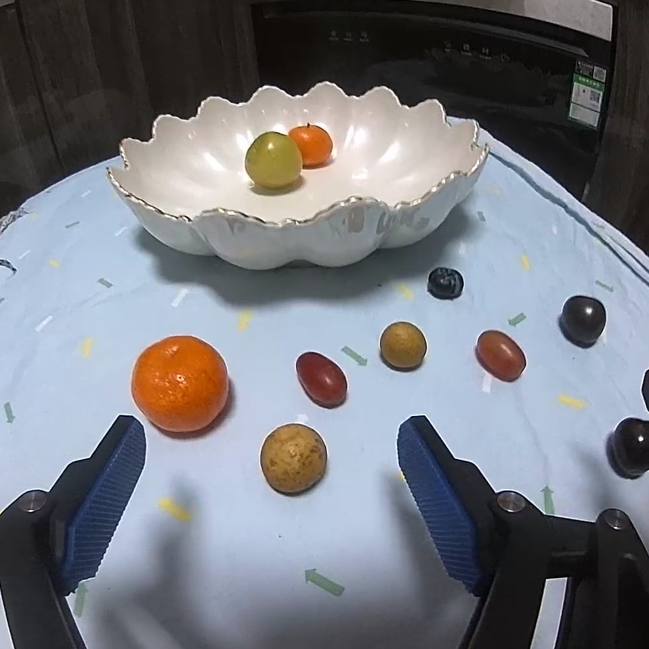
the green fruit_width (centimeters): 5
depth of the green fruit (centimeters): 30
3D distance between the green fruit near (273, 157) and the white scalloped ceramic bowl near (397, 171) (centimeters): 11
